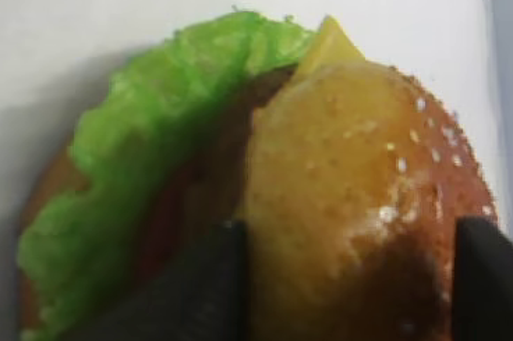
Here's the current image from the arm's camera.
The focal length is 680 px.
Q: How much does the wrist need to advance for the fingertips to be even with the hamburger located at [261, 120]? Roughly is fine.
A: 0.01 meters
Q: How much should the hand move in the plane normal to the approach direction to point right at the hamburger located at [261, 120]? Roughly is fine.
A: left by 0.02 meters / up by 0.03 meters
